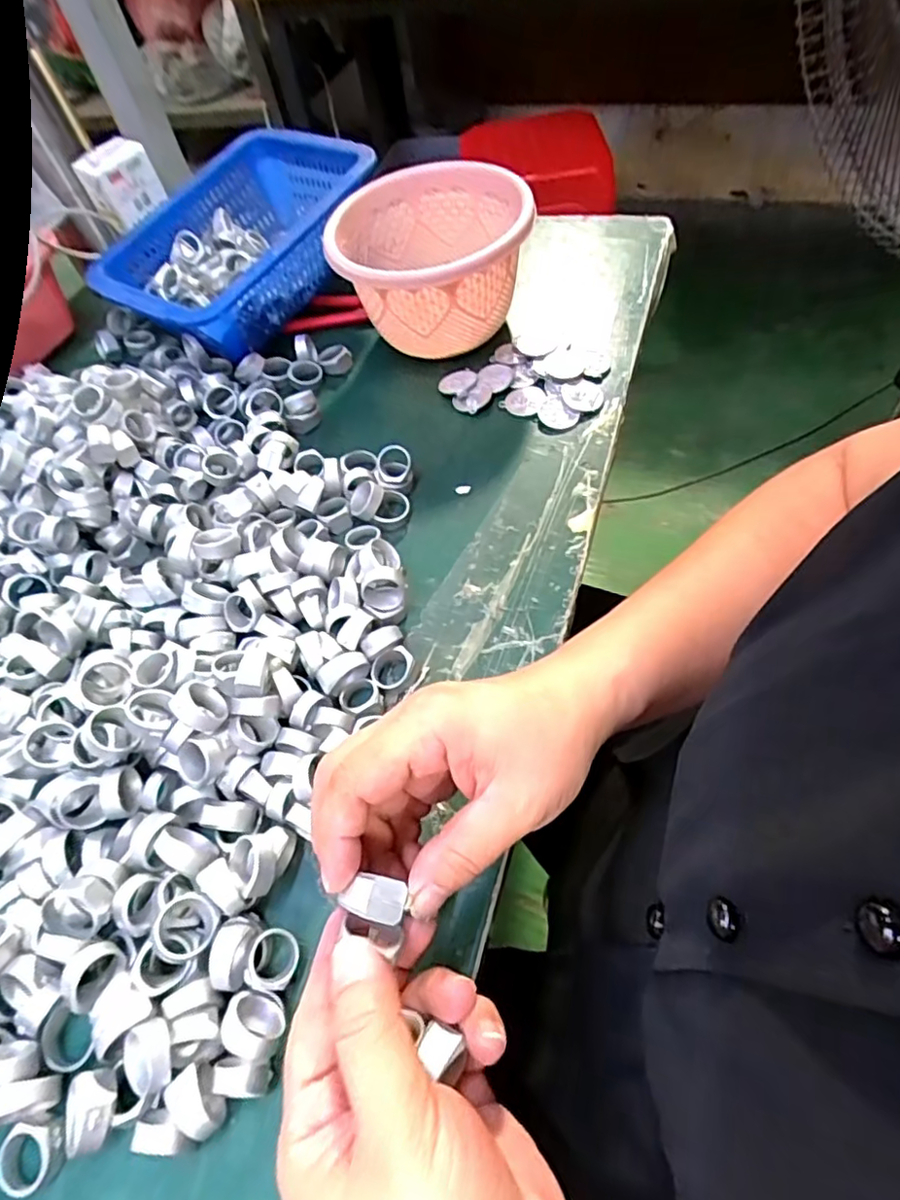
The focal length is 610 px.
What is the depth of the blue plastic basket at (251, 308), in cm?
51.7
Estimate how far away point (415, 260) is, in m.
0.419
